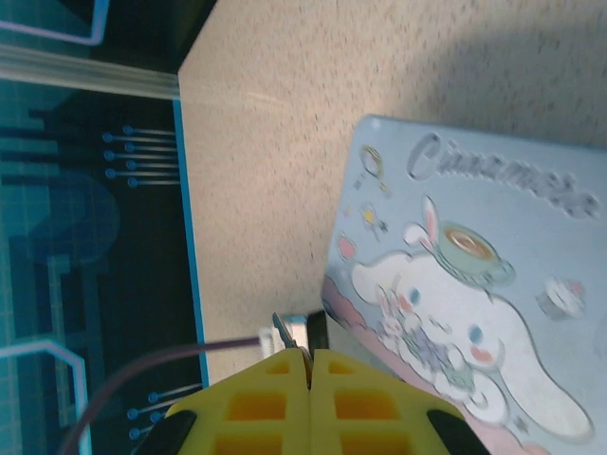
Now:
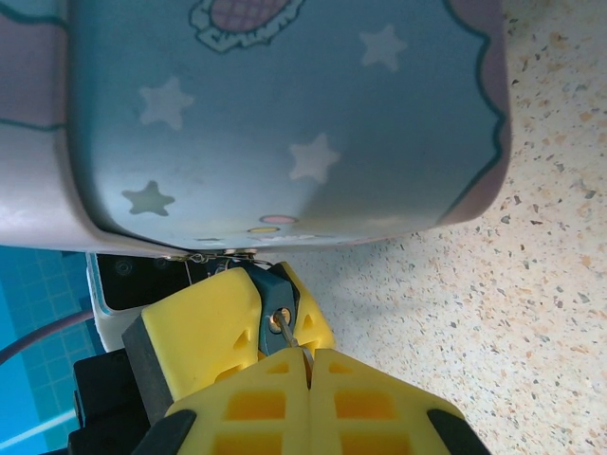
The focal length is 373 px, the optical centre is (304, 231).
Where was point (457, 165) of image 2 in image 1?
out of view
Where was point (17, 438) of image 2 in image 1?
out of view
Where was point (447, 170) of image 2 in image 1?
out of view
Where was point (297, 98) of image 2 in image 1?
out of view
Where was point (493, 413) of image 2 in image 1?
out of view
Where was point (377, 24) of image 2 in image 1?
out of view
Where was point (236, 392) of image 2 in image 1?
on the gripper
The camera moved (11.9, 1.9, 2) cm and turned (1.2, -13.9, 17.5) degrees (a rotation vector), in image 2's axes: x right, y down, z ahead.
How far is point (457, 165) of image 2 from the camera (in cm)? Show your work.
In image 1: out of view, so can't triangulate
Depth by eye ~ 5.2 cm
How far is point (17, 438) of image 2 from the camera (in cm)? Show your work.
In image 1: out of view, so can't triangulate
Depth by eye ~ 62.6 cm
